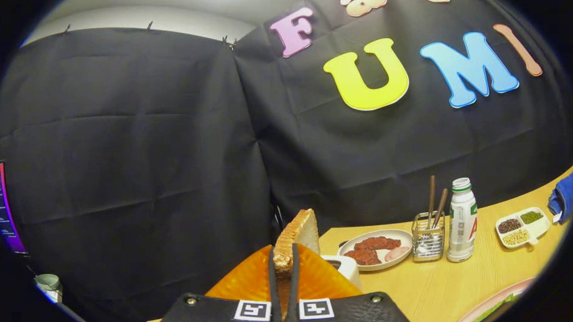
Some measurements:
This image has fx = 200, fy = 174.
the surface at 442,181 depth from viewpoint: 54.2 cm.
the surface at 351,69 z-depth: 71.7 cm.
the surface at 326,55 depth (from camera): 78.0 cm.
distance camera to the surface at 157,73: 72.5 cm.
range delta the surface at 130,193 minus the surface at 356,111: -17.9 cm.
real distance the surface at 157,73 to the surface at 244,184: 74.3 cm.
